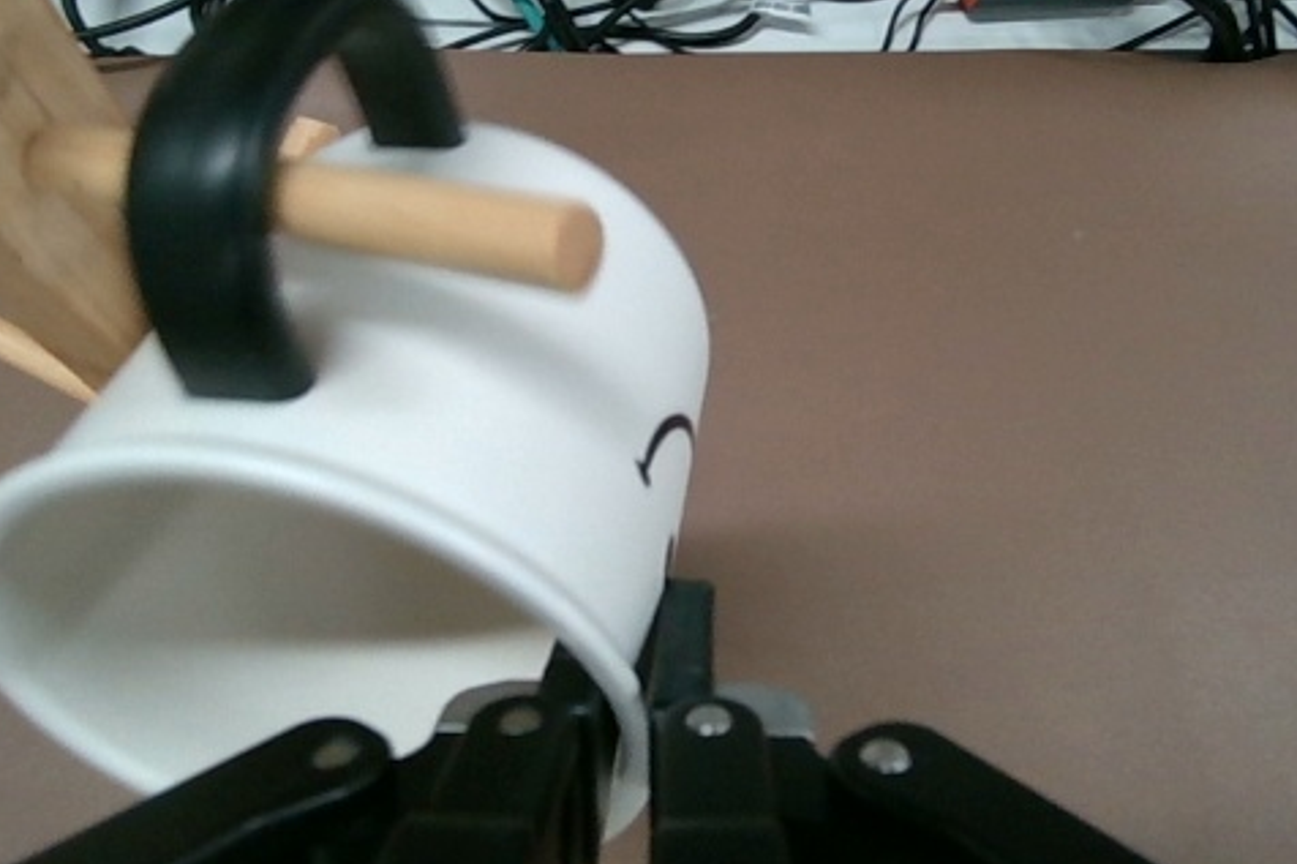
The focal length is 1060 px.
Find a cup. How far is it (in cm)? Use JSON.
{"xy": [222, 568], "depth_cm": 17.0}
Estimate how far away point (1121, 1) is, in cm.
57.5
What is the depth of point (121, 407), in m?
0.119
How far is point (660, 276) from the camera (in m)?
0.167
